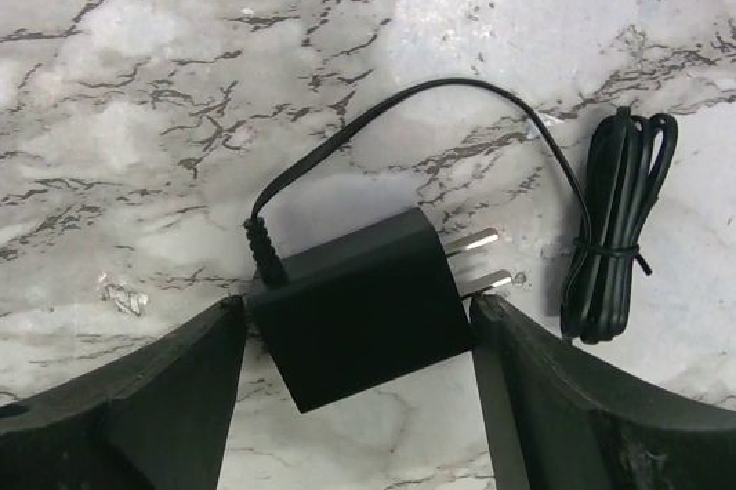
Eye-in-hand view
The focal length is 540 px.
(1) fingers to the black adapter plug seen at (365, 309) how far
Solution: 0.013 metres.
